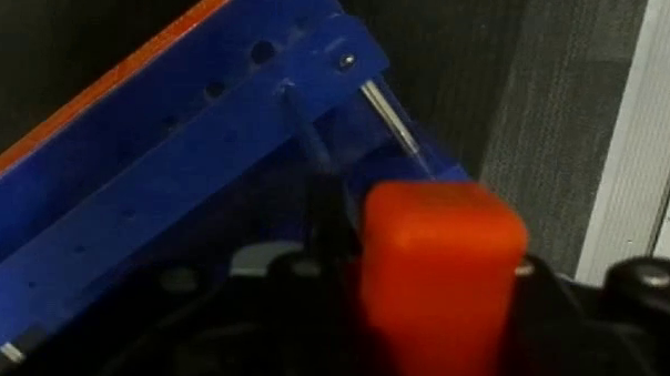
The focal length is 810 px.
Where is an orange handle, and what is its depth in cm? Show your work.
Pixel: (440, 291)
Endpoints: (360, 298), (511, 305)
Apparent size = √((511 − 360)² + (305 − 298)²) = 151 px
Actual size ≈ 2.1 cm
Depth = focal length × actual size ÷ apparent size = 810 × 2.1 ÷ 151 = 11.3 cm
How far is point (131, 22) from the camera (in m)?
0.29
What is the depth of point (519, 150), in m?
1.29
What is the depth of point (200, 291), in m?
0.12
